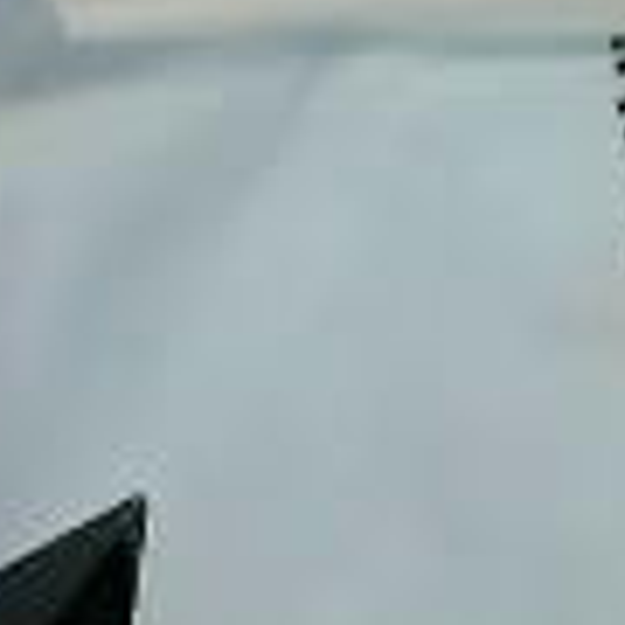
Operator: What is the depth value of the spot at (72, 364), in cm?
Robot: Looks like 28.1 cm.
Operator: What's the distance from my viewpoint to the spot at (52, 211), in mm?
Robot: I'd say 275 mm.
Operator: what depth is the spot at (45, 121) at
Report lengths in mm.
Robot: It's 272 mm away.
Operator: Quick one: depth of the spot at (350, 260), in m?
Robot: Roughly 0.291 m.
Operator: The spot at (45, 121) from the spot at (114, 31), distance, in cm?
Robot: ~1.8 cm
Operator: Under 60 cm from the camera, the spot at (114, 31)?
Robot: yep
